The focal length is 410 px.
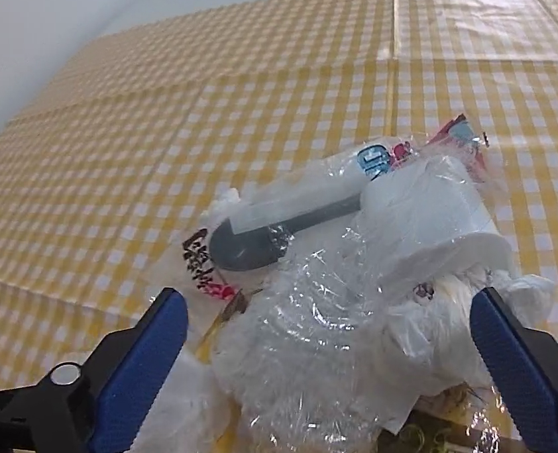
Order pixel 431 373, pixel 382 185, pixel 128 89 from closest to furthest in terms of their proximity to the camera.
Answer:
1. pixel 431 373
2. pixel 382 185
3. pixel 128 89

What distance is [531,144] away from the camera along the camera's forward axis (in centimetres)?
24.1

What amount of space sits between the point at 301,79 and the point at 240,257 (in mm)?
224

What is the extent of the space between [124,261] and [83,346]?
0.221 ft

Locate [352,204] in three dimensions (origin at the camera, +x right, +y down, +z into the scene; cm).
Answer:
(3.7, -1.1, 20.2)

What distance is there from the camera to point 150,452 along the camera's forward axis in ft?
0.54

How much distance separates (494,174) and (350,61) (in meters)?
0.19

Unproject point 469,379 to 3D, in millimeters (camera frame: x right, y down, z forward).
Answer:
(69, 59, 133)

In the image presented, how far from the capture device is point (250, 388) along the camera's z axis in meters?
0.16

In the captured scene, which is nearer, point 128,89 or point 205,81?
point 205,81

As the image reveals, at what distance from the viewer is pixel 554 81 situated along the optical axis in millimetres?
276

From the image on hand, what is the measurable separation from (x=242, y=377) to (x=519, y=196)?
189mm

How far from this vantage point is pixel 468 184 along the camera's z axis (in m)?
0.16

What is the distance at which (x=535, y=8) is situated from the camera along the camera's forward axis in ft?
1.19

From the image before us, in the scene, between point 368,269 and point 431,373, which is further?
point 368,269

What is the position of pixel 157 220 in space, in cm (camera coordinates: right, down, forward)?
(-9.0, -0.4, 29.2)

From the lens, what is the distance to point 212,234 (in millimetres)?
205

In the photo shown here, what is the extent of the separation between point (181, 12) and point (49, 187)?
1.374 ft

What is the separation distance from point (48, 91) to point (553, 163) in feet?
2.25

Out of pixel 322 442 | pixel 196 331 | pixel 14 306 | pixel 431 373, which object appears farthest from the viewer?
pixel 14 306

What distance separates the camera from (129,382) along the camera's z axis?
81 millimetres

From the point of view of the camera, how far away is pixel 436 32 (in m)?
0.37

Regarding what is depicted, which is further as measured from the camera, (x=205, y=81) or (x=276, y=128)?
(x=205, y=81)
